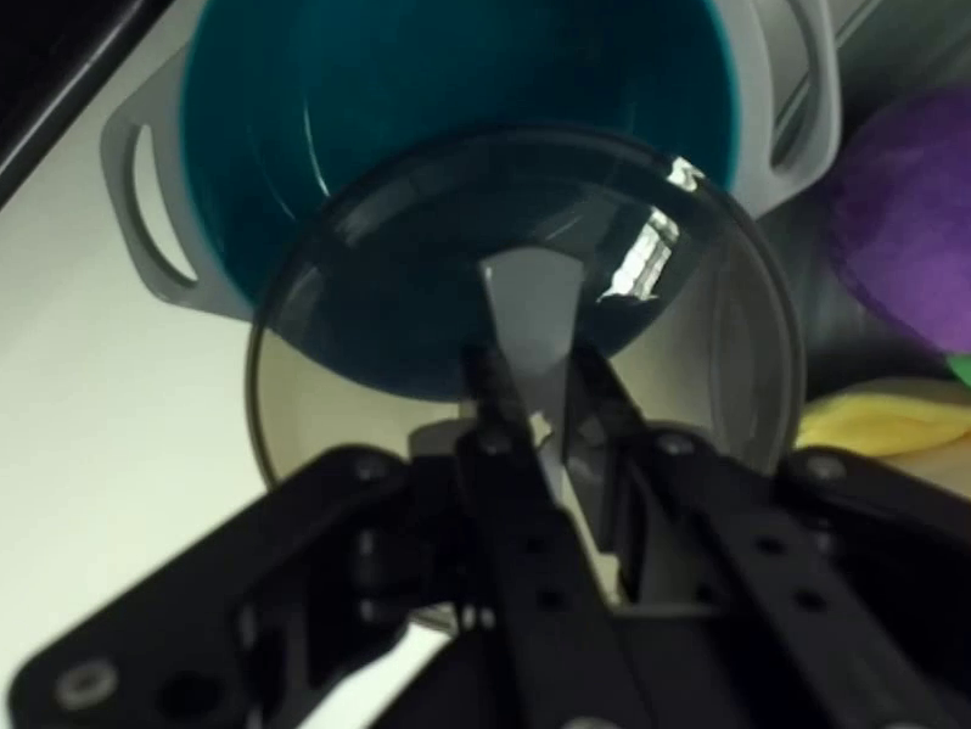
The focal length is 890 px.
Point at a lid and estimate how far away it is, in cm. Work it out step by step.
Pixel: (531, 240)
Edges: (260, 306), (784, 295)
Span in the image = √((784 - 260)² + (306 - 295)²) = 524 px
True span ≈ 10.2 cm
Distance from the camera = focal length × true span / span in the image = 890 × 10.2 / 524 = 17.3 cm
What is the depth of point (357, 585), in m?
0.12
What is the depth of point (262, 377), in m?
0.19
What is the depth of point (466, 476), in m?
0.12
